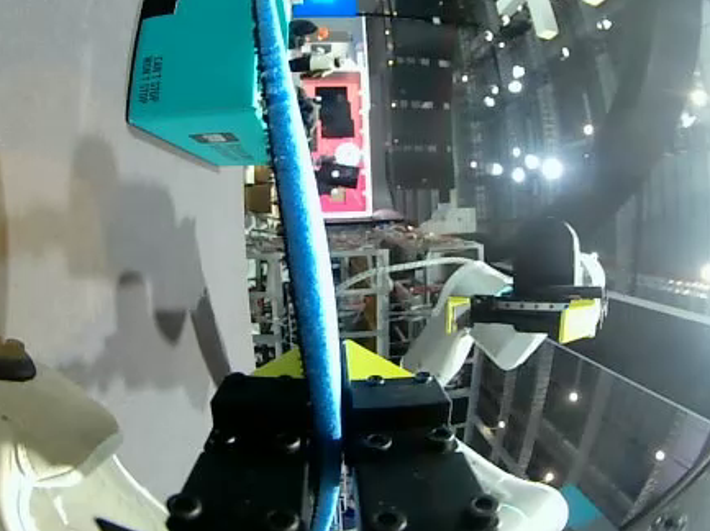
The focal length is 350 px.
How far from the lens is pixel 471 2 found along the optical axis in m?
5.592

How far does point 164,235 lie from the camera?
39.6cm

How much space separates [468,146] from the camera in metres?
6.395

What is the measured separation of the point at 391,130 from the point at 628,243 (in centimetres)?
471.2

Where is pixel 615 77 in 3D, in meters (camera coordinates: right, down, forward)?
(3.735, -2.454, 3.306)

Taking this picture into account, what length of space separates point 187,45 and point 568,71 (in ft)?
19.479

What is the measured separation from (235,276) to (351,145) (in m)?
6.056

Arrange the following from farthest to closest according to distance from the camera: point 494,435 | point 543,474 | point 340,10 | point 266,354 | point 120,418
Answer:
point 494,435
point 340,10
point 543,474
point 266,354
point 120,418

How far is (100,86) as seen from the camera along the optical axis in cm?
21.7

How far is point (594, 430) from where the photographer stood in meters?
4.060

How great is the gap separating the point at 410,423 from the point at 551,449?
6.935 metres

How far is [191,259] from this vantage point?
1.610 feet

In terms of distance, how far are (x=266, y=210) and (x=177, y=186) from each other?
3.909 meters

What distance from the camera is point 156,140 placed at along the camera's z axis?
1.152ft

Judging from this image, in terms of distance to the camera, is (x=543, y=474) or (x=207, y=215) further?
(x=543, y=474)

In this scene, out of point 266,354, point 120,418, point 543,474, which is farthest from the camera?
point 543,474

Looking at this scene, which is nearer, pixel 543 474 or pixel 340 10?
pixel 543 474

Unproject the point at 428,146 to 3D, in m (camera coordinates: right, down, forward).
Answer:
(1.453, -2.286, 6.378)

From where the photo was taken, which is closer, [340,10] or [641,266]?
[641,266]

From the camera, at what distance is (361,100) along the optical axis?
6211 mm

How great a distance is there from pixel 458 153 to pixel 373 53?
2675 mm

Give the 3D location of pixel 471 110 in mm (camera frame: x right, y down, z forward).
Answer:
(2390, -3064, 6234)

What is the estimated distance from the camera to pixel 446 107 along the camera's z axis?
20.444 ft
